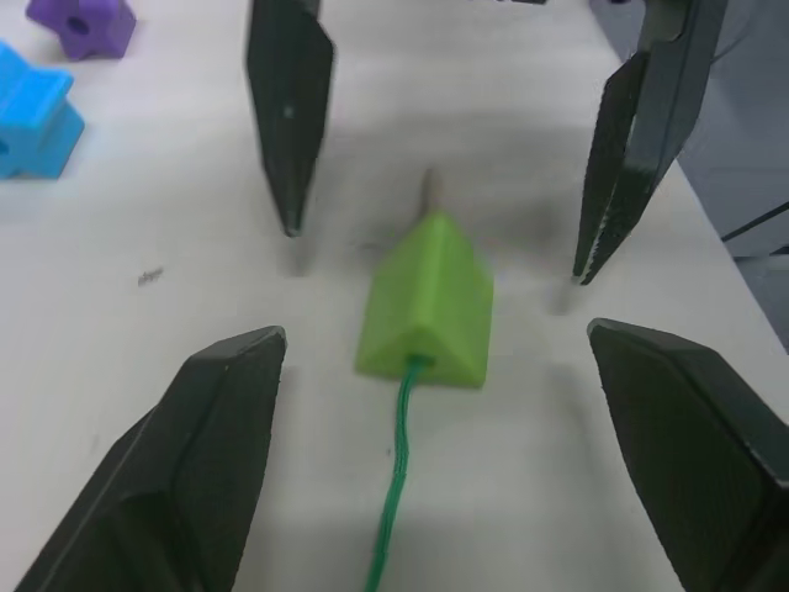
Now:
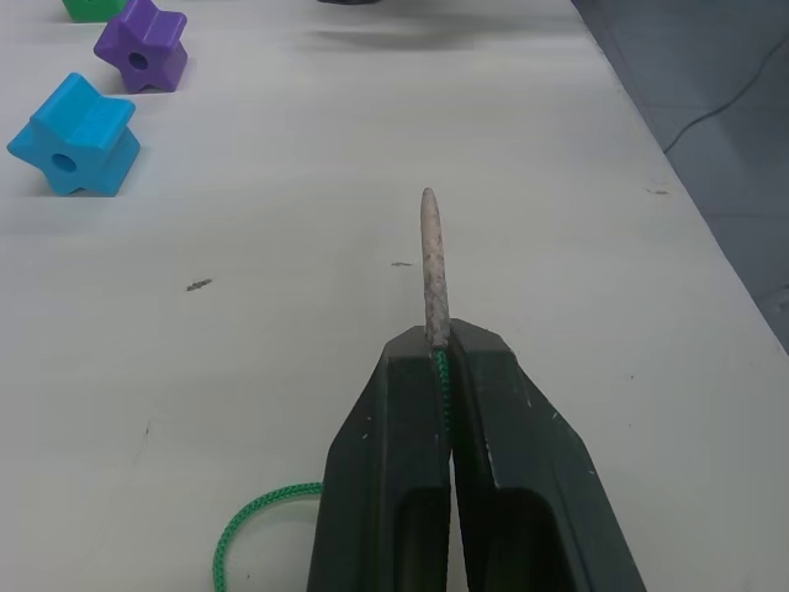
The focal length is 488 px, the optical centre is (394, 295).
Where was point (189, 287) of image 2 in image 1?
[139, 279]
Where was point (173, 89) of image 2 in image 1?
[120, 56]
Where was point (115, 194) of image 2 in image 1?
[57, 177]
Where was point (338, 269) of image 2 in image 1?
[299, 257]
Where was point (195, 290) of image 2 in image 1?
[146, 283]
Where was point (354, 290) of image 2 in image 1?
[316, 280]
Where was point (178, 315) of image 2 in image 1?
[126, 312]
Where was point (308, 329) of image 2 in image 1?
[267, 325]
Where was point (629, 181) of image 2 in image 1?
hidden
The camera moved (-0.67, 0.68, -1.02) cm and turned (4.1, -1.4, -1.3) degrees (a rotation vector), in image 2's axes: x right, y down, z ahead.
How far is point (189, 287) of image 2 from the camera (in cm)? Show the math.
Same point in image 1: (139, 279)
Lens distortion: small
Without the rotation = (139, 279) rotated by (-4.1, 1.4, 1.3) degrees = (154, 308)
Parallax in x = 154 − 189 = -35 px
Pixels from centre = 154 − 394 = -240 px
Depth = (focal length × move right − pixels from centre × move ahead) ÷ parallax = (488 × (-0.67) − (-240) × (-1.02)) ÷ (-35) = (-326.96 − 244.8) ÷ (-35) = -571.76 ÷ (-35) = 16.3 cm
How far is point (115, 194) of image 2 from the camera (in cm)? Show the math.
Same point in image 1: (57, 177)
Lens distortion: small
Without the rotation = (57, 177) rotated by (-4.1, 1.4, 1.3) degrees = (81, 208)
Parallax in x = 81 − 115 = -34 px
Pixels from centre = 81 − 394 = -313 px
Depth = (focal length × move right − pixels from centre × move ahead) ÷ parallax = (488 × (-0.67) − (-313) × (-1.02)) ÷ (-34) = (-326.96 − 319.26) ÷ (-34) = -646.22 ÷ (-34) = 19.0 cm
